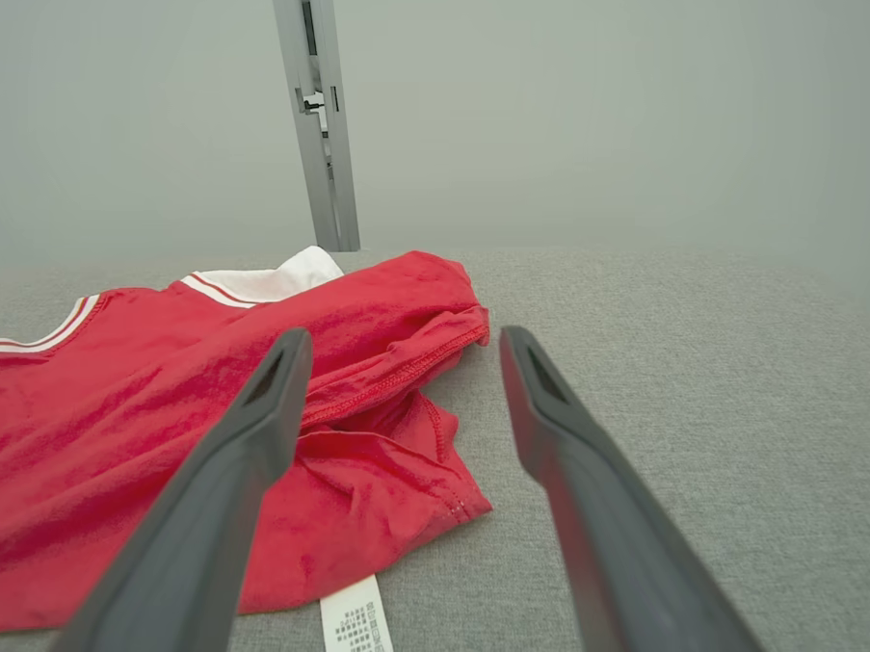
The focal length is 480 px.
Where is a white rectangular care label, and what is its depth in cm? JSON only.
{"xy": [352, 610], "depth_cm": 19.4}
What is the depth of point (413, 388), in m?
0.260
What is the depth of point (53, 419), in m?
0.275
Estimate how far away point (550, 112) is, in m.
0.685
